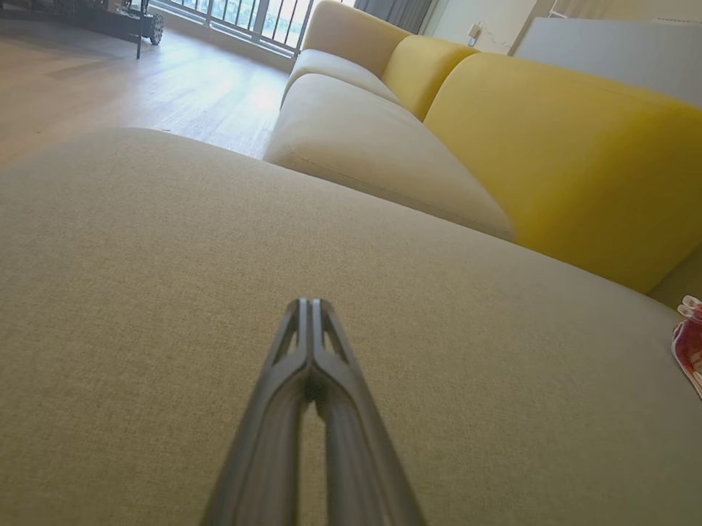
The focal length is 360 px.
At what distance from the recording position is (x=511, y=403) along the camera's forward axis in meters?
0.29

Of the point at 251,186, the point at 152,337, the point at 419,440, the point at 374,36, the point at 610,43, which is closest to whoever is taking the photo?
the point at 152,337

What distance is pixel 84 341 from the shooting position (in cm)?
18.7

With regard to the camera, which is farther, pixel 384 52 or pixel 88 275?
pixel 384 52

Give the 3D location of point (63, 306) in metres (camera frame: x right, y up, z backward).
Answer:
(-0.174, -0.027, -0.196)

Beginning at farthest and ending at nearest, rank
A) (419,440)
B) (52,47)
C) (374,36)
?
(374,36), (52,47), (419,440)

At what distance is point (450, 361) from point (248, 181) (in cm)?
28.7

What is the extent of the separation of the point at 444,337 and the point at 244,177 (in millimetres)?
284

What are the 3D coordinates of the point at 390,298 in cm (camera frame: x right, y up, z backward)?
(3.4, -3.1, -32.6)

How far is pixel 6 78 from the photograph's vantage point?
3.644ft

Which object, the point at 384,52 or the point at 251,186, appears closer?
the point at 251,186

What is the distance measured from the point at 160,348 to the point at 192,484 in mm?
77

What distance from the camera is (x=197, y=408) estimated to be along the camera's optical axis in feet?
0.63

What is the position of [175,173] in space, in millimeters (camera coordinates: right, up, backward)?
(-189, 97, -364)

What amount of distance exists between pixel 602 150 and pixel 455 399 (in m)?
0.70

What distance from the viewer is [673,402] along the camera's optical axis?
1.273ft

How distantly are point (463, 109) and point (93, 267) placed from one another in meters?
1.30

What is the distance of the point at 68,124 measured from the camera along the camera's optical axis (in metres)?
1.05

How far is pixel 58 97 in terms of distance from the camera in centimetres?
115.9

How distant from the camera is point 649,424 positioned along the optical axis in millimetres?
342

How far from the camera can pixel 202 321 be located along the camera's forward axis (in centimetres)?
23.0

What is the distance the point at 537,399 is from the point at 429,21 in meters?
3.13

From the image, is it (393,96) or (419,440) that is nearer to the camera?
(419,440)
